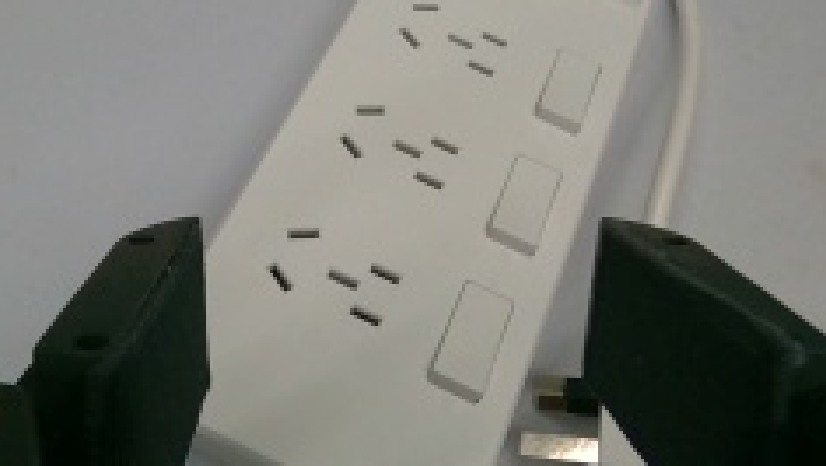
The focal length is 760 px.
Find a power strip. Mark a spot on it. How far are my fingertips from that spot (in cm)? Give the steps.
Where the fingertips would meet: pixel (411, 320), depth ≈ 11.4 cm
Power strip: pixel (390, 247), depth ≈ 19.7 cm
Ahead = object depth - fingertip depth = 19.7 - 11.4 = 8.3 cm
Right of the fingertips ≈ 0.2 cm
Down from the fingertips ≈ -1.4 cm
Straight-line distance = √(ahead² + right² + down²) = √(8.3² + 0.2² + (-1.4)²) = 8.4 cm
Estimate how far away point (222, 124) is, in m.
0.234
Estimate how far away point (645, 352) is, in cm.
9.4
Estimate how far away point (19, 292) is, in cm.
20.4
